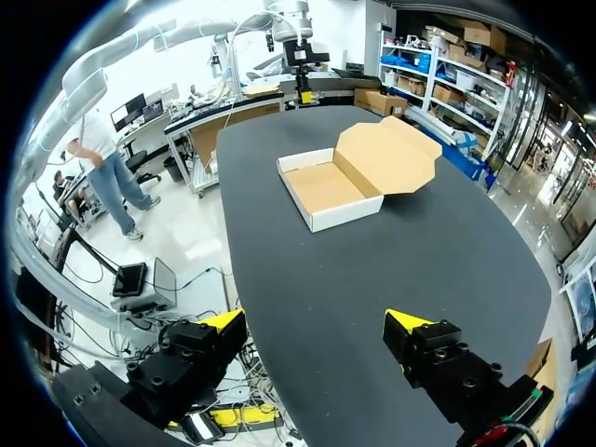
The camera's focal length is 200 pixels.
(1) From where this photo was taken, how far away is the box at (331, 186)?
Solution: about 16.2 in
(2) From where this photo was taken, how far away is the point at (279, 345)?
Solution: about 9.0 in
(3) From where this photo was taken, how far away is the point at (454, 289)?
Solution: about 10.4 in
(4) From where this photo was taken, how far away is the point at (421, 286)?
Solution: about 10.7 in
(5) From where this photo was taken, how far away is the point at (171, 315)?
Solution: about 31.9 in
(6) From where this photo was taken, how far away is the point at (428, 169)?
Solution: about 12.3 in
